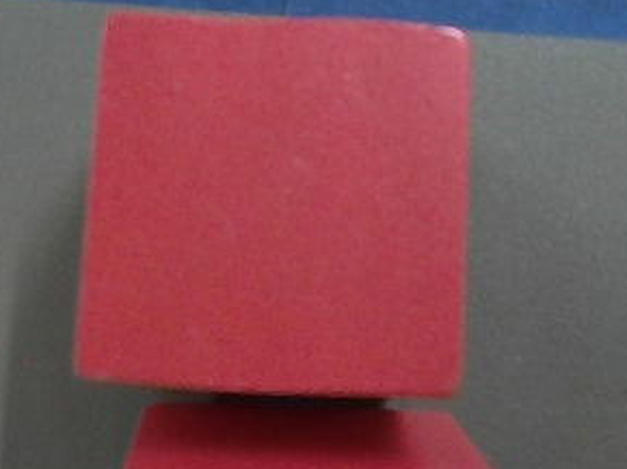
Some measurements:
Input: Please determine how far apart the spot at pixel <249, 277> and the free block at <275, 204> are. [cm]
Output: 1.0 cm.
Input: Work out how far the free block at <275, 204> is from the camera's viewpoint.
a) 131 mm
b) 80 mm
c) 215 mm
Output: a) 131 mm
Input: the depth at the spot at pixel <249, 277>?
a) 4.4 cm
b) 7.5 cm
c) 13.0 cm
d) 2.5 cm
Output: c) 13.0 cm
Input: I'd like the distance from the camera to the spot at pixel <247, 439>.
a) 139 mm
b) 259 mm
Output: a) 139 mm
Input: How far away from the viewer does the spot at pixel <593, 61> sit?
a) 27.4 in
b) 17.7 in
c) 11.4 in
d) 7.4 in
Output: d) 7.4 in
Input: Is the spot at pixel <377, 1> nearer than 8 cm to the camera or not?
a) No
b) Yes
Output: a) No
